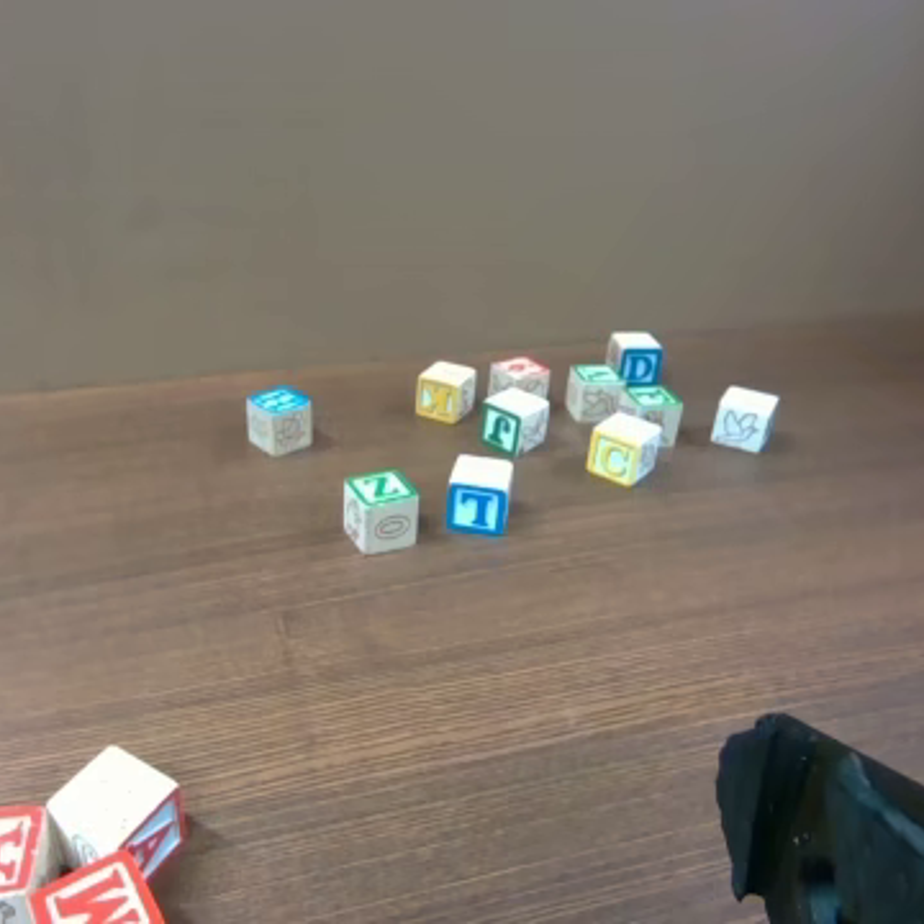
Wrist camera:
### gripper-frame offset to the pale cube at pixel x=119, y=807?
left: 7.0cm / down: 13.6cm / forward: 11.3cm

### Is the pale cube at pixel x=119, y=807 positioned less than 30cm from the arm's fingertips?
yep

